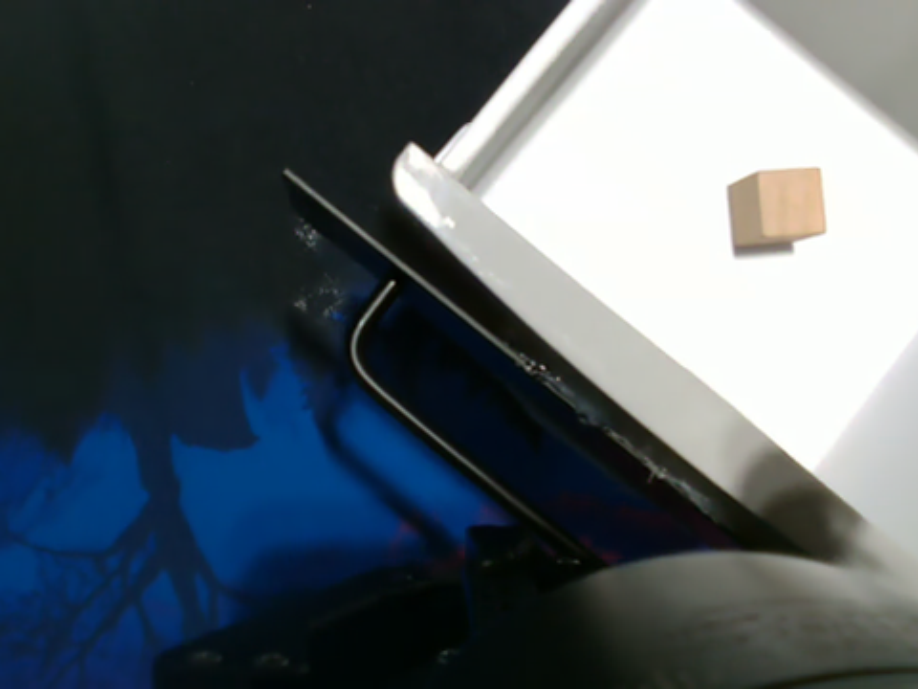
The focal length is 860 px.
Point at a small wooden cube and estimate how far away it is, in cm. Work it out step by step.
Location: (777, 217)
Edge pixels: (773, 170), (780, 244)
Span in pixels = √((780 − 773)² + (244 − 170)²) = 74 px
Physical span ≈ 2.2 cm
Depth = focal length × physical span ÷ span in pixels = 860 × 2.2 ÷ 74 = 25.6 cm
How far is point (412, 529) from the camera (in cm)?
36.1
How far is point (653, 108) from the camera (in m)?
0.273
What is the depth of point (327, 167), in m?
0.368
